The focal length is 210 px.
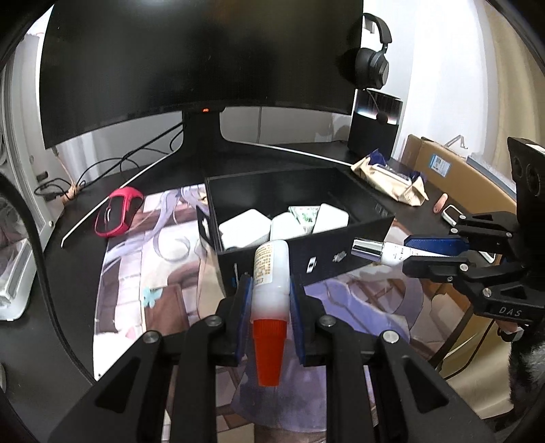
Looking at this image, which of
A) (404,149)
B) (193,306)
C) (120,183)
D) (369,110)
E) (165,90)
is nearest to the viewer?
(193,306)

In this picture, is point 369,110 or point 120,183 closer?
point 120,183

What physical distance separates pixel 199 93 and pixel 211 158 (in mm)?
197

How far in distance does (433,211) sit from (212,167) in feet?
1.576

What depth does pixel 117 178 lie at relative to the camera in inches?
15.16

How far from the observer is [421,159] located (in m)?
0.484

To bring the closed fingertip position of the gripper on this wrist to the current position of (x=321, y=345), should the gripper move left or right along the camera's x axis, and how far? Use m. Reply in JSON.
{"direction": "right", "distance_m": 0.019}

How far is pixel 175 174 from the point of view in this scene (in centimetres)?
38.6

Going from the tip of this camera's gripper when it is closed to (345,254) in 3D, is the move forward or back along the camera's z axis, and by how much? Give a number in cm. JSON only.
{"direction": "forward", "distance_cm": 6.0}

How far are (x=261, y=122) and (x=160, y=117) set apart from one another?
26.4 cm

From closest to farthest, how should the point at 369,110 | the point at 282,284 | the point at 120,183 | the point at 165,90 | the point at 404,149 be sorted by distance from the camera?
the point at 282,284
the point at 165,90
the point at 120,183
the point at 369,110
the point at 404,149

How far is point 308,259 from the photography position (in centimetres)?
17.3

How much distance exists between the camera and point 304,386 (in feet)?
0.417

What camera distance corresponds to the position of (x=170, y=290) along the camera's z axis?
189 mm

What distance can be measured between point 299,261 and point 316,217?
0.100 metres

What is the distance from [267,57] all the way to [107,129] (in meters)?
0.423

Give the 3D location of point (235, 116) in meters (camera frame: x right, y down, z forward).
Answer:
(-0.090, -0.277, 0.471)

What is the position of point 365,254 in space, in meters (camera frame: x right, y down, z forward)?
(0.075, 0.022, 0.153)

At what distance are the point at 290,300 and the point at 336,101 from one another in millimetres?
404

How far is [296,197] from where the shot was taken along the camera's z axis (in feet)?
0.907

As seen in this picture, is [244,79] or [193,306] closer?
[193,306]

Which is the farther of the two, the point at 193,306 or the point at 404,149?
the point at 404,149

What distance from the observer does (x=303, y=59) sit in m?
0.279

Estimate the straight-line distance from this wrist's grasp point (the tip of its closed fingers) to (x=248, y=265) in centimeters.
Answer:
2.8

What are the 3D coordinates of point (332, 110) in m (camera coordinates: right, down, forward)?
(0.125, -0.237, 0.368)

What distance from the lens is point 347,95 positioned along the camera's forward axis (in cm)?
35.5

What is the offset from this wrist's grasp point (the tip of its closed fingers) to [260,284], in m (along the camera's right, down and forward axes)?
(-0.006, -0.003, -0.019)
